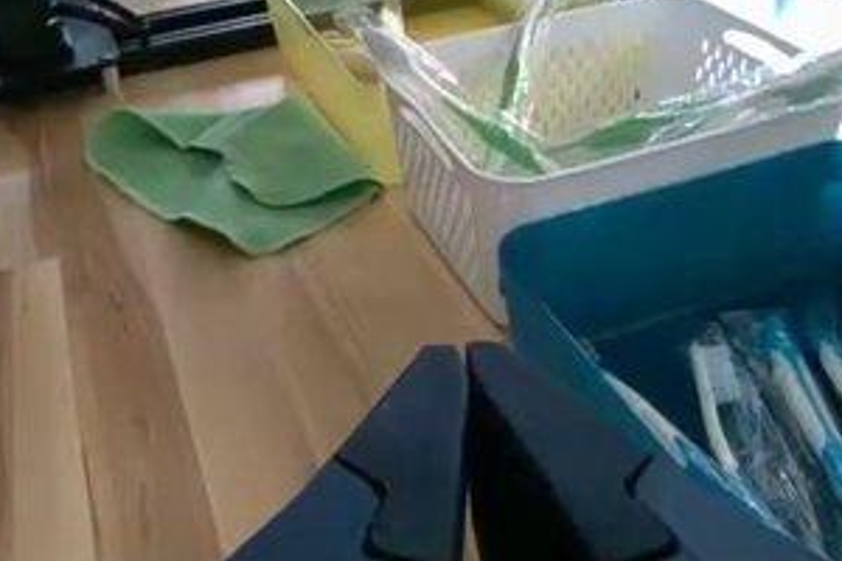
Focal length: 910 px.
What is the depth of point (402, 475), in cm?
7.1
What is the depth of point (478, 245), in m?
0.40
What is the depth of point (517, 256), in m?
0.37
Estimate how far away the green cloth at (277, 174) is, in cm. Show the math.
Real size ≈ 14.6 cm
Opposite edges: (121, 187), (365, 168)
Apparent size = √((365 − 121)² + (187 − 168)²) = 245 px
Distance = focal length × real size ÷ apparent size = 910 × 14.6 ÷ 245 = 54.2 cm
